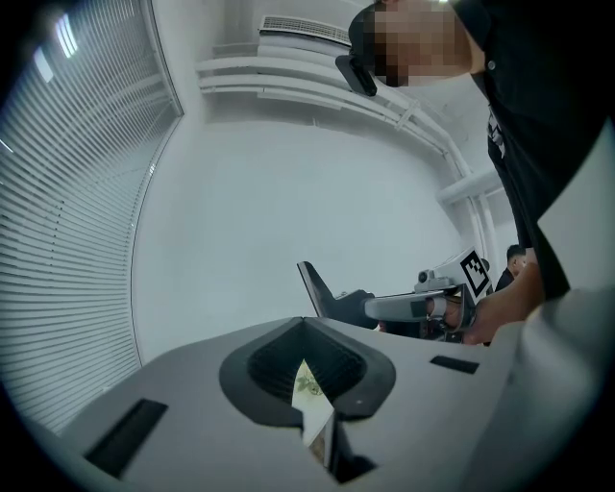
[request] Quick one: depth of the surface at (386, 139) (centimeters)? Reply in plain English.
[reply] Approximately 150 cm.
[request] Quick one: depth of the surface at (260, 190) (centimeters)? Reply in plain English.
[reply] Approximately 100 cm.
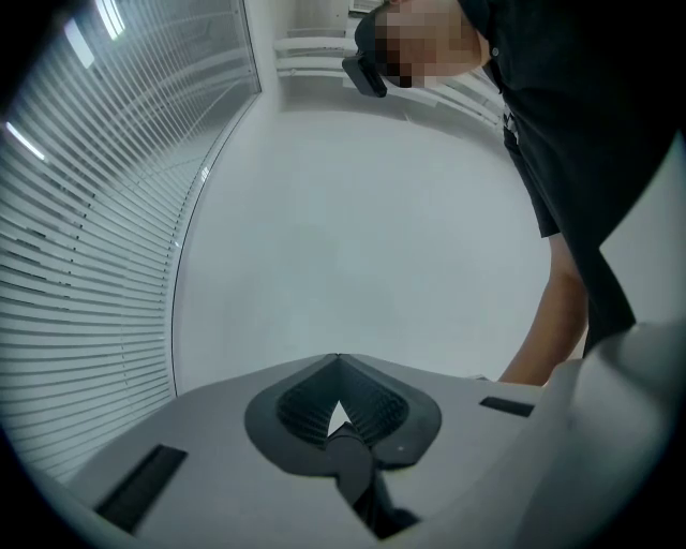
[request] Quick one: depth of the surface at (409, 294) (centimeters)? Reply in plain English.
[reply] Approximately 75 cm.
[request] Quick one: depth of the surface at (408, 133) (centimeters)? Reply in plain English.
[reply] Approximately 100 cm.
